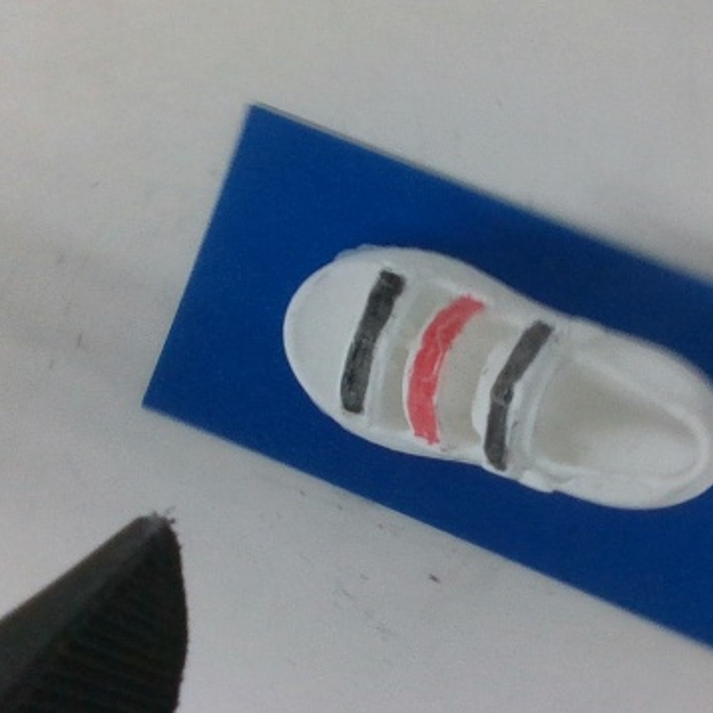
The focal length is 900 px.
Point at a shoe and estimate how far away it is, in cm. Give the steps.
Location: (496, 385)
Endpoints: (484, 467), (531, 302)
Size in the image = √((531 - 484)² + (467 - 302)²) = 172 px
Physical size ≈ 4.5 cm
Depth = focal length × physical size / size in the image = 900 × 4.5 / 172 = 23.5 cm
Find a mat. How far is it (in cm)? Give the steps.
Location: (267, 255)
Endpoints: (444, 529), (564, 227)
Size in the image = √((564 - 444)² + (529 - 227)²) = 325 px
Physical size ≈ 9.4 cm
Depth = focal length × physical size / size in the image = 900 × 9.4 / 325 = 26.0 cm
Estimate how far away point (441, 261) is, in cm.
25.0
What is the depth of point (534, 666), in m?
0.27
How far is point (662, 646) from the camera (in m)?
0.26
